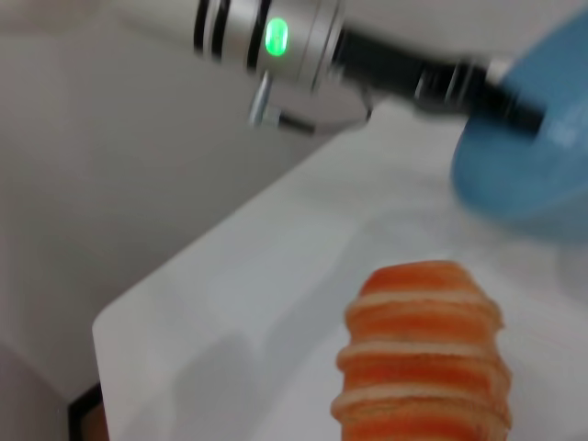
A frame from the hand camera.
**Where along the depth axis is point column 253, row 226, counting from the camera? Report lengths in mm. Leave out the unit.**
688

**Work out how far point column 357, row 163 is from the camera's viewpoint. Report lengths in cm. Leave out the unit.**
68.7

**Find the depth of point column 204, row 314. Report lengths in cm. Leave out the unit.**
58.6

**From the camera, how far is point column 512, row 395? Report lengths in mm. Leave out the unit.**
345

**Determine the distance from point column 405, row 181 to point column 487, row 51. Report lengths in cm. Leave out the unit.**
23.5

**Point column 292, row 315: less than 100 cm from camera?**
yes

